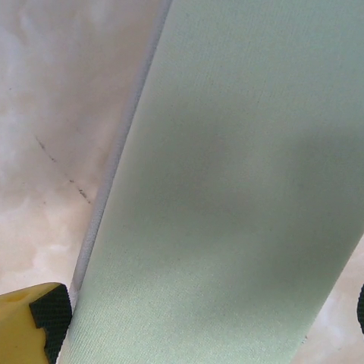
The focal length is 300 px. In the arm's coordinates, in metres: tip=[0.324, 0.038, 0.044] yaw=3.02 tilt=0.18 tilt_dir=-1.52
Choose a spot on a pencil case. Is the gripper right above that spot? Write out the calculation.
Pencil case: at (251, 190)
Going straight down, the gripper lands at: (216, 263)
Gap right in the picture ~ 0.013 m
Gap up in the picture ~ 0.029 m
Picture right, in the arm's axes = (cos(yaw), sin(yaw)) = (cos(3.02), sin(3.02)) = (-0.993, 0.121)
Picture up, in the arm's axes = (-sin(yaw), cos(yaw)) = (-0.121, -0.993)
Move = gap right * picture right + gap up * picture up = 0.013 * (-0.993, 0.121) + 0.029 * (-0.121, -0.993) = (-0.016, -0.027) m
New position = tip + move = (0.324, 0.038) + (-0.016, -0.027) = (0.308, 0.011) m
Length of the move = sqrt((-0.016)**2 + (-0.027)**2) = 0.031 m
Lined up (within 0.02 m)? 0.031 >= 0.02, so no
